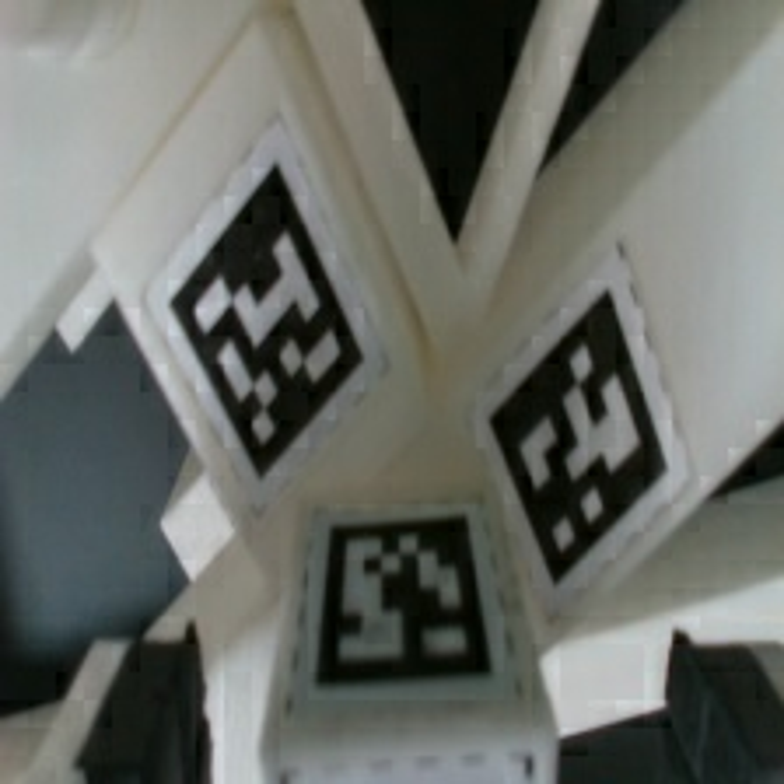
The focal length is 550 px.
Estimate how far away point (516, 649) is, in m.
0.066
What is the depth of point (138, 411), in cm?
19.1
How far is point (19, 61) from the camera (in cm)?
7.4
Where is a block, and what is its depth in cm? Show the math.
Pixel: (404, 656)
Endpoints: (281, 644), (530, 644)
Size in pixels = 530 - 281 = 249 px
Actual size ≈ 3.0 cm
Distance = focal length · actual size / size in pixels = 550 · 3.0 / 249 = 6.6 cm
